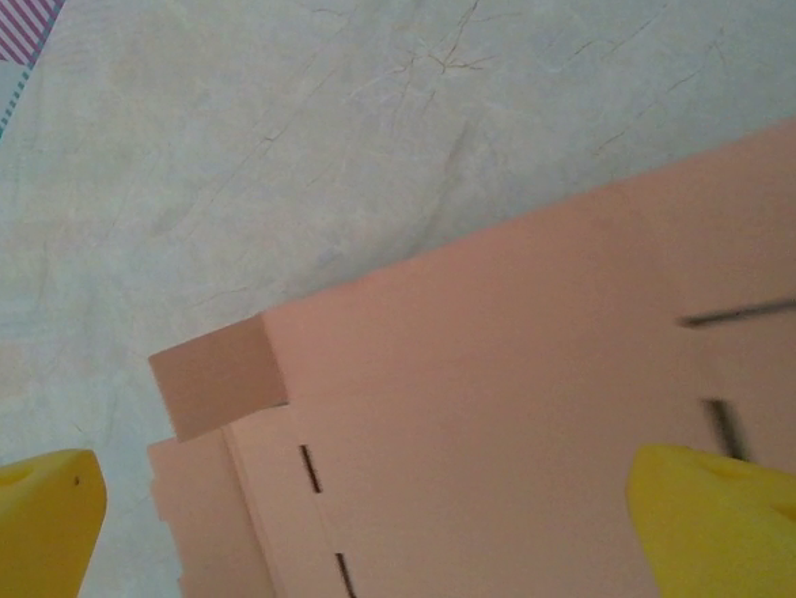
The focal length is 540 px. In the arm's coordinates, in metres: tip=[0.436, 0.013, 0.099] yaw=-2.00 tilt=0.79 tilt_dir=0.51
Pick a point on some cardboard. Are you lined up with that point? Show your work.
Cardboard: pixel (477, 388)
Going straight down, the gripper lands at: (530, 390)
Gap right in the picture ≈ -0.016 m
Gap up in the picture ≈ -0.002 m
Picture right, in the arm's axes = (cos(yaw), sin(yaw)) = (cos(-2.00), sin(-2.00)) = (-0.416, -0.909)
Picture up, in the arm's axes = (-sin(yaw), cos(yaw)) = (0.909, -0.416)
Move = gap right · picture right + gap up · picture up = -0.016 · (-0.416, -0.909) + (-0.002) · (0.909, -0.416) = (0.005, 0.015) m
Goal = tip + move = (0.436, 0.013) + (0.005, 0.015) = (0.441, 0.028) m
Length of the move = √(0.005² + 0.015²) = 0.016 m
Lined up (within 0.02 m)? 0.016 < 0.02, so yes
